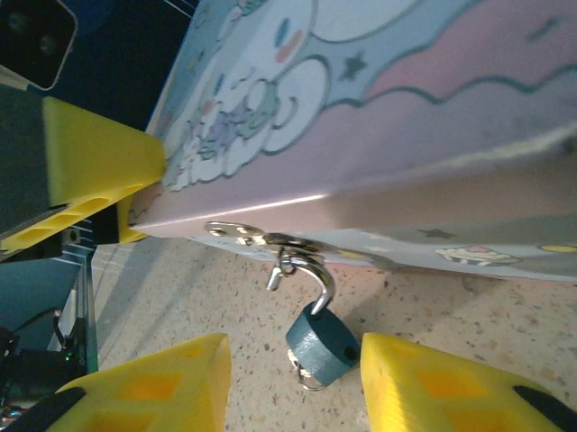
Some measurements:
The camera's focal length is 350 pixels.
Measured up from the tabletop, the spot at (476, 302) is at 0.000 m.
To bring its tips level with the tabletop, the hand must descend 0.043 m.
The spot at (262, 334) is 0.000 m above the tabletop.
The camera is 0.107 m above the tabletop.
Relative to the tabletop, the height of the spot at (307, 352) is 0.021 m.
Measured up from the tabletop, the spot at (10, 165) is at 0.117 m.
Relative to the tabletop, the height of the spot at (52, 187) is 0.105 m.
